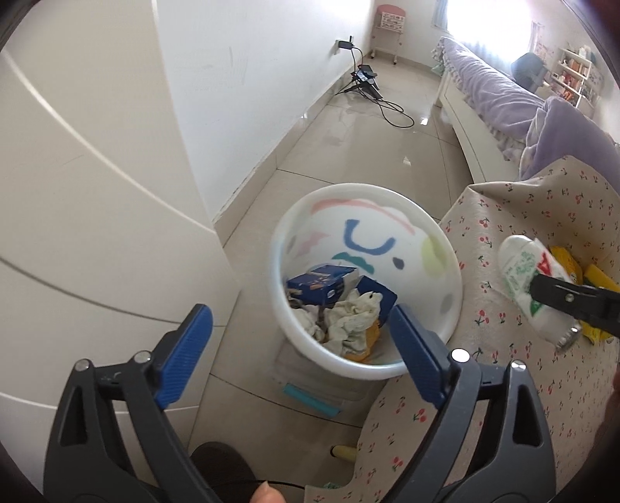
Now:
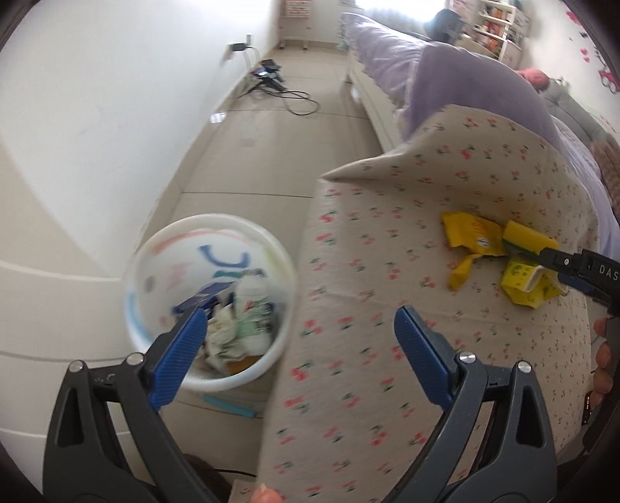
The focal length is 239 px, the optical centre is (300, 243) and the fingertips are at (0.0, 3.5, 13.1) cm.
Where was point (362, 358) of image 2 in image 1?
[510, 352]
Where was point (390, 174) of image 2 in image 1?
[524, 200]
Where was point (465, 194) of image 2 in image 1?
[566, 233]
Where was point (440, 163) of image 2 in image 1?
[560, 201]
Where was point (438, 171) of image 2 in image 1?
[558, 208]
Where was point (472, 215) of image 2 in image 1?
[568, 253]
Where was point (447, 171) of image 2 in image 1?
[563, 210]
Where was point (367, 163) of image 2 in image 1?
[509, 185]
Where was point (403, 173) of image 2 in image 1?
[534, 203]
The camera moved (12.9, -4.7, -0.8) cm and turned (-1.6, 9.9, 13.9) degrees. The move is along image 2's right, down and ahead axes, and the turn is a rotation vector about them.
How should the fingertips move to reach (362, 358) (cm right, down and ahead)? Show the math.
Same point in image 1: (510, 352)
Lens distortion: too large to triangulate
Estimated depth ~ 17.7 cm
Right of the camera ~ 5.2 cm
Down from the camera ~ 9.6 cm
From the fingertips = (right, down, depth) - fingertips = (5.2, 9.6, 17.7) - (0.0, 3.5, 13.1) = (5.2, 6.1, 4.6) cm
Between the fingers? no
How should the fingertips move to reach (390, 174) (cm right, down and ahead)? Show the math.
Same point in image 1: (524, 200)
Lens distortion: too large to triangulate
Estimated depth ~ 25.8 cm
Right of the camera ~ 10.5 cm
Down from the camera ~ -8.1 cm
From the fingertips = (right, down, depth) - fingertips = (10.5, -8.1, 25.8) - (0.0, 3.5, 13.1) = (10.5, -11.6, 12.7) cm
Between the fingers? no
